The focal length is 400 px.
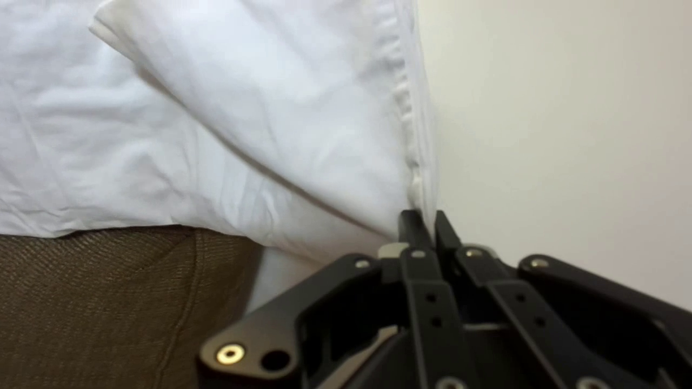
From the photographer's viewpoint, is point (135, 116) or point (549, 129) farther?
point (549, 129)

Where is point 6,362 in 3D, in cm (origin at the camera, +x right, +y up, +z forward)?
(-28.8, -14.1, 33.4)

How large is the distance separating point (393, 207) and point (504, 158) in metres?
0.178

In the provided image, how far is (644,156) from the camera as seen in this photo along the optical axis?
0.283 meters

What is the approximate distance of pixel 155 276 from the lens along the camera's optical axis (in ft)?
1.130

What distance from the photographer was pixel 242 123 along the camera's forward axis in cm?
19.5

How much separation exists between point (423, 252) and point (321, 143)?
0.087m

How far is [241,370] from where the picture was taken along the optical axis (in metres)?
0.081

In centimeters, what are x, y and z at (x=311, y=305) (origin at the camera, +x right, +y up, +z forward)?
(-1.0, -2.8, 10.0)

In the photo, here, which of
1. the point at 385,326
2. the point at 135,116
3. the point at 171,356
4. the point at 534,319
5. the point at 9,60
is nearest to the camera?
the point at 534,319

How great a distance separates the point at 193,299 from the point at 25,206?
157mm

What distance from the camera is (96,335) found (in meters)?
0.342

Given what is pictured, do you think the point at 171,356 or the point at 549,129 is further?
the point at 171,356

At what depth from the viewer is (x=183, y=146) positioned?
0.280 meters

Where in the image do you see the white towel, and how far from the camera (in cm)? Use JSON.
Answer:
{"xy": [303, 108], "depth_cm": 19.2}

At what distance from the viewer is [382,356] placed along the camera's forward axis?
87 mm

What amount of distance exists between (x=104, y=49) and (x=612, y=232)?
0.358 meters

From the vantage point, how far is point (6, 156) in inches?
10.25
